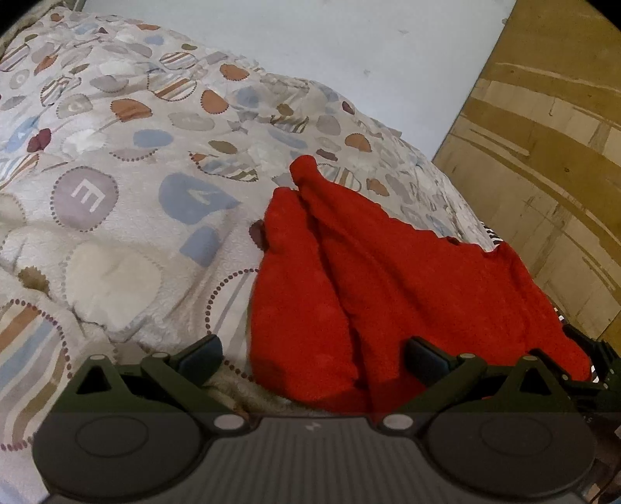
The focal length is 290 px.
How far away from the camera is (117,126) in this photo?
248 millimetres

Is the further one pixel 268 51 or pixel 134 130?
pixel 268 51

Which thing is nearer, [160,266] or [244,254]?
[160,266]

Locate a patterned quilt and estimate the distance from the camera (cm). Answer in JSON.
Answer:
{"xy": [117, 185], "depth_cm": 18.1}

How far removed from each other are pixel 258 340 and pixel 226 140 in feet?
0.958

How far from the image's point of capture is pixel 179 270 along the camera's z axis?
156mm

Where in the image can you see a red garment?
(391, 287)

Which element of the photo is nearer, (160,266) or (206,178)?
(160,266)

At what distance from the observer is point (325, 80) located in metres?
1.218

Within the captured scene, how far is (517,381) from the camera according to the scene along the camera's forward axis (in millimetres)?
67

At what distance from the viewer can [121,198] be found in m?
0.177

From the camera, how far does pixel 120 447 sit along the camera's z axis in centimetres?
4.1

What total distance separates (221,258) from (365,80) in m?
1.469

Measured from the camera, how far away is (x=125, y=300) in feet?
0.423

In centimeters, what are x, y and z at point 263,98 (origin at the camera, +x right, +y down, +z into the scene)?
(-9.7, -32.6, 47.2)

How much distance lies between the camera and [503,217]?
1.017 meters

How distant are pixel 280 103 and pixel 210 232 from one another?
0.441 meters

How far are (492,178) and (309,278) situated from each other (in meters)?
1.317

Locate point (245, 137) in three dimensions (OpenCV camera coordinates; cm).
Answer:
(-9.8, -18.7, 36.9)
